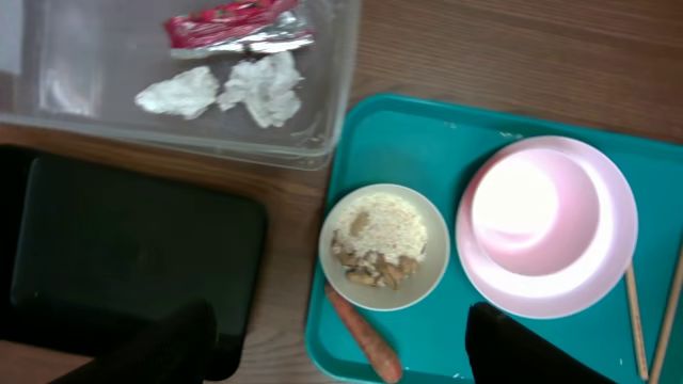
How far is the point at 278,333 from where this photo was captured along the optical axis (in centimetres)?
37.4

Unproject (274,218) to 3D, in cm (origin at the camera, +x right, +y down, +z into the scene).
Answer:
(-7.1, 2.6, 36.5)

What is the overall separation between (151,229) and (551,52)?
0.457 metres

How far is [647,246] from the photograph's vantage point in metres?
0.372

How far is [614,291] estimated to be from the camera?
0.374 metres

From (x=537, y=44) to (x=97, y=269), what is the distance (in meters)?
0.518

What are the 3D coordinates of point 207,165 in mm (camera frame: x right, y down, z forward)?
(-140, -28, 360)

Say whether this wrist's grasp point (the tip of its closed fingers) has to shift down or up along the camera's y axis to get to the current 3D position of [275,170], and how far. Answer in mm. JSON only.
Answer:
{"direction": "up", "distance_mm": 58}

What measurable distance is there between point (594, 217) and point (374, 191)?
20.5cm

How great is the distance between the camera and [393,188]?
33.3cm

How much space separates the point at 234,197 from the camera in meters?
0.360

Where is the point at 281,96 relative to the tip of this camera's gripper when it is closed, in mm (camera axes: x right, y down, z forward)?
(-55, -121, 218)

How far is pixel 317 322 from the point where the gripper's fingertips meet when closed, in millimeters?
294

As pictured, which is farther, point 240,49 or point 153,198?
point 153,198

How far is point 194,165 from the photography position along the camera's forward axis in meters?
0.359

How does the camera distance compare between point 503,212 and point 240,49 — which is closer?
point 240,49

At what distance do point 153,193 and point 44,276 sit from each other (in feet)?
0.488

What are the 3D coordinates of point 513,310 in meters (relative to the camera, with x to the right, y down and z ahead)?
(0.178, 0.123, 0.358)

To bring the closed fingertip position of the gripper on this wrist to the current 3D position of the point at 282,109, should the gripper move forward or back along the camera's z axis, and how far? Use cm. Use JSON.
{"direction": "forward", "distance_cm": 22.3}

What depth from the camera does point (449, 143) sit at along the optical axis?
1.183 ft

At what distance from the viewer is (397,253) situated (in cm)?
34.1

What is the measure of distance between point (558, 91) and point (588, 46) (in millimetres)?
55

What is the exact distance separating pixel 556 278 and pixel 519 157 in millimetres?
138

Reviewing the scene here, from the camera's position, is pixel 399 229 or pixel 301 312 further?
pixel 301 312

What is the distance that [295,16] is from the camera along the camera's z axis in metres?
0.322
